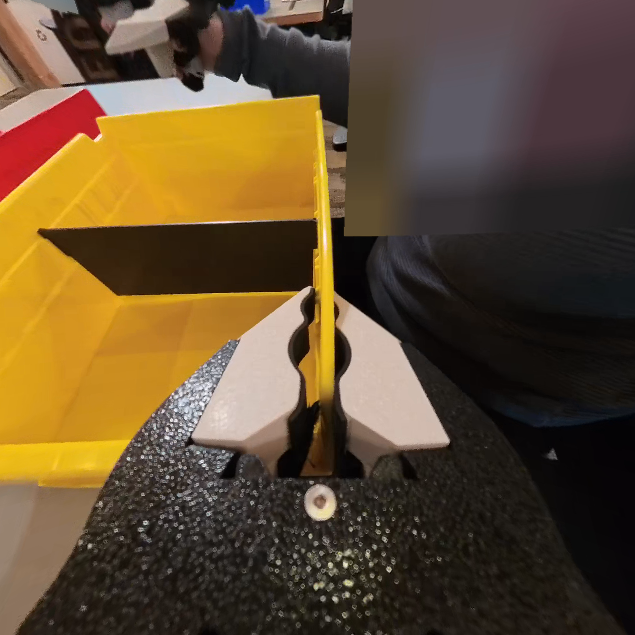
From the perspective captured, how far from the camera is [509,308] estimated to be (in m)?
0.213

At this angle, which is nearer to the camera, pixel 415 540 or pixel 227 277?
pixel 415 540

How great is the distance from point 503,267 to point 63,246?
327 millimetres

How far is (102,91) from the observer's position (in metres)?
0.670

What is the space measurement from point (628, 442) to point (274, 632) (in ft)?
1.279

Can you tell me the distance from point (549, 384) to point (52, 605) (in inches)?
11.76

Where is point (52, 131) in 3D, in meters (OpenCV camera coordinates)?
(-0.282, -0.198, 0.283)

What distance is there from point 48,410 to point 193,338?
10.3cm

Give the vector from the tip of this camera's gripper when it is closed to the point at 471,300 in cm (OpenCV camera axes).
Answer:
(13.3, 0.0, 7.9)

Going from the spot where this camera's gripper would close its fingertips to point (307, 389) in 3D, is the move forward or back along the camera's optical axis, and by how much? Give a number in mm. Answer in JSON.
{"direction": "forward", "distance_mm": 43}

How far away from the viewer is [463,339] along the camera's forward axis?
0.248 meters

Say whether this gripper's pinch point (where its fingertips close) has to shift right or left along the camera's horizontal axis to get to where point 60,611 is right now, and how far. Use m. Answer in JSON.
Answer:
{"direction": "left", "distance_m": 0.040}

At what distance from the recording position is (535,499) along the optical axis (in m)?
0.054

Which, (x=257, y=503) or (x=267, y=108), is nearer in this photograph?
(x=257, y=503)

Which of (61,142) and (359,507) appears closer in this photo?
(359,507)

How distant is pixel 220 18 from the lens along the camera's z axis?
33.3cm

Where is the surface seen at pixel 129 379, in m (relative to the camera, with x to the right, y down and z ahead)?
(-0.147, 0.048, 0.208)

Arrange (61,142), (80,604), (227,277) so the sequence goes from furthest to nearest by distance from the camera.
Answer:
(61,142), (227,277), (80,604)

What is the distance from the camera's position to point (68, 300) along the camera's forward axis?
0.667 ft

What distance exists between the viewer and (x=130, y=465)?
59 mm

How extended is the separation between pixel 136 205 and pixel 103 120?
0.073 meters

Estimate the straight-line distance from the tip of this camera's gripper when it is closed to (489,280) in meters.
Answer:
0.149

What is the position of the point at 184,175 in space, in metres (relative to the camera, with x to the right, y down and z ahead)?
(-0.145, -0.154, 0.289)

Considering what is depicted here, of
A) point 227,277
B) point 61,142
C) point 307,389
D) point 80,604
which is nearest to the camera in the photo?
point 80,604

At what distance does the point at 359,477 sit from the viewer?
0.170m

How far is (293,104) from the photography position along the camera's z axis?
0.240 meters
